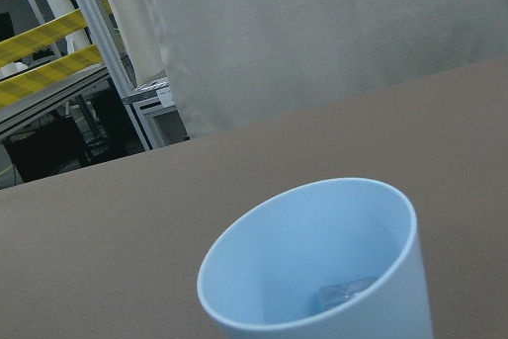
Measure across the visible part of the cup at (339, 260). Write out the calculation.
True size ~ 7.6 cm
Edges: (203, 260), (422, 260)
Apparent size = 422 - 203 = 219 px
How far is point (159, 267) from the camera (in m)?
0.330
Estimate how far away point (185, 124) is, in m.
1.208
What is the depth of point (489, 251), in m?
0.244
